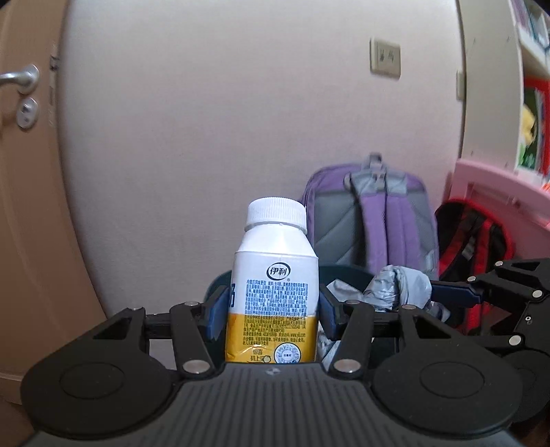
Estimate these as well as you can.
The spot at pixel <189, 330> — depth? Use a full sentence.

Seen from the camera, the spot at pixel <189, 330> lies at a depth of 8.1 centimetres.

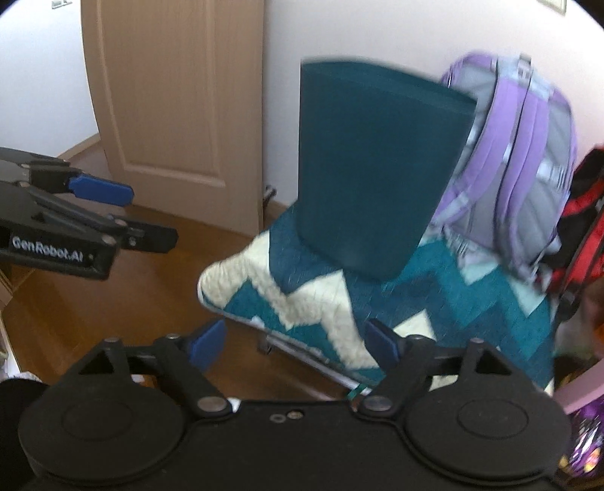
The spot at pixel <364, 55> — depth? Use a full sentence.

Seen from the camera, the spot at pixel <364, 55> lies at a depth of 57.0 centimetres.

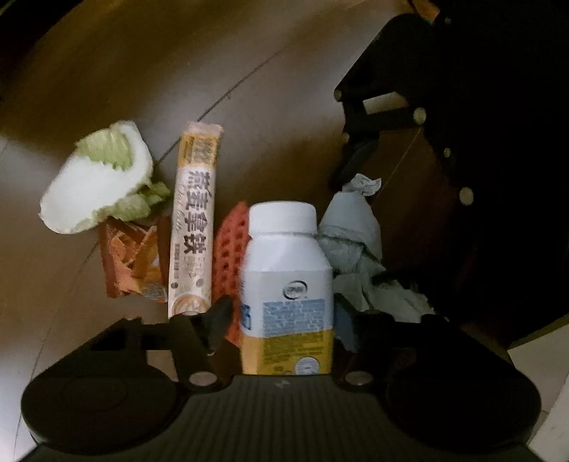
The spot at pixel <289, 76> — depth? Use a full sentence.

Seen from the camera, the spot at pixel <289, 76> lies at a depth of 18.0 centimetres.

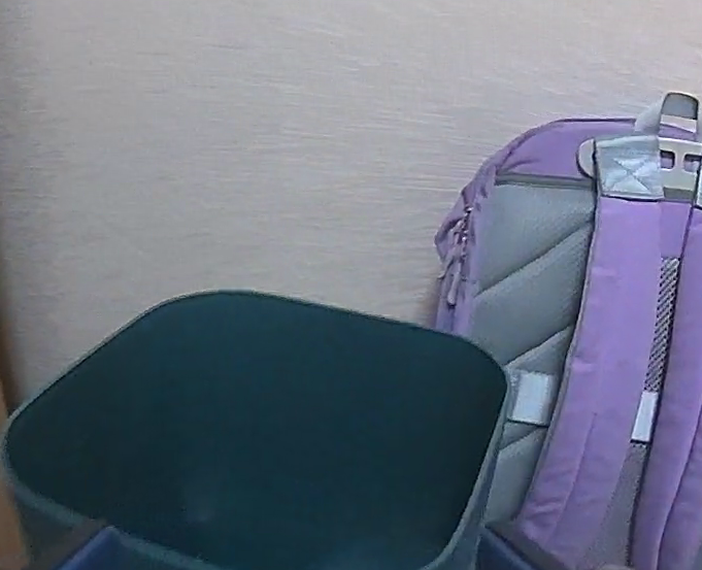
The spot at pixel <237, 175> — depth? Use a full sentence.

Seen from the camera, the spot at pixel <237, 175> lies at a depth of 72.4 centimetres.

